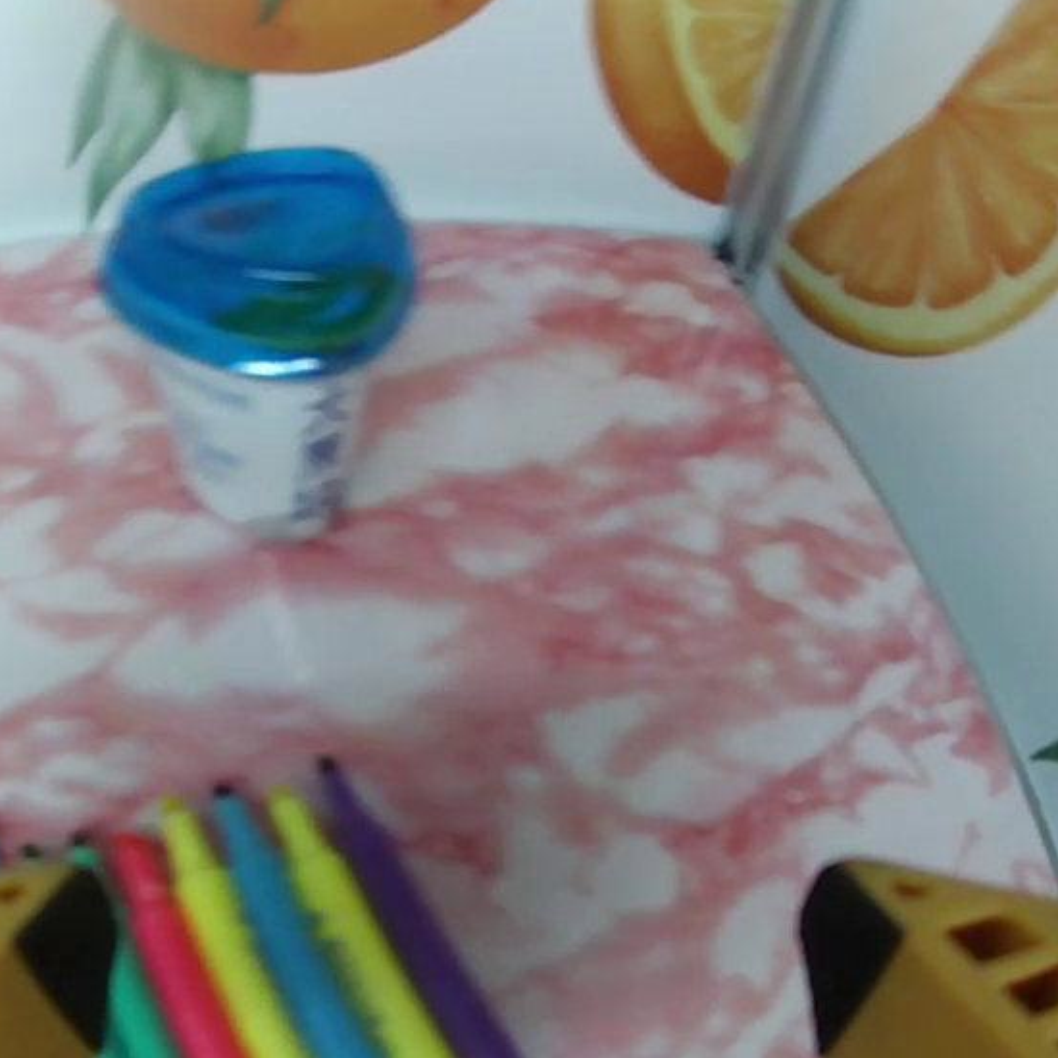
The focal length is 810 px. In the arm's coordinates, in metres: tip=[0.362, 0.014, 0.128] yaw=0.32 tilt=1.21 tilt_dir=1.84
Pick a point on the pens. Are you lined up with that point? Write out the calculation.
Pens: at (314, 966)
Going straight down, the gripper lands at: (418, 1028)
Error right in the picture: about -0.025 m
Error up in the picture: about 0.015 m
Picture right, in the arm's axes = (cos(yaw), sin(yaw)) = (cos(0.32), sin(0.32)) = (0.949, 0.315)
Picture up, in the arm's axes = (-sin(yaw), cos(yaw)) = (-0.315, 0.949)
Move = error right * picture right + error up * picture up = -0.025 * (0.949, 0.315) + 0.015 * (-0.315, 0.949) = (-0.028, 0.006) m
Target = tip + move = (0.362, 0.014) + (-0.028, 0.006) = (0.334, 0.020) m
Distance to move = sqrt((-0.028)^2 + 0.006^2) = 0.029 m
Lined up (within 0.02 m)? 0.029 >= 0.02, so no
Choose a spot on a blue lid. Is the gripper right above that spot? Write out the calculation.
Blue lid: at (254, 352)
Going straight down, the gripper lands at: (418, 1028)
Error right in the picture: about -0.051 m
Error up in the picture: about 0.138 m
Picture right, in the arm's axes = (cos(yaw), sin(yaw)) = (cos(0.32), sin(0.32)) = (0.949, 0.315)
Picture up, in the arm's axes = (-sin(yaw), cos(yaw)) = (-0.315, 0.949)
Move = error right * picture right + error up * picture up = -0.051 * (0.949, 0.315) + 0.138 * (-0.315, 0.949) = (-0.092, 0.115) m
Target = tip + move = (0.362, 0.014) + (-0.092, 0.115) = (0.270, 0.129) m
Distance to move = sqrt((-0.092)^2 + 0.115^2) = 0.147 m
Lined up (within 0.02 m)? 0.147 >= 0.02, so no
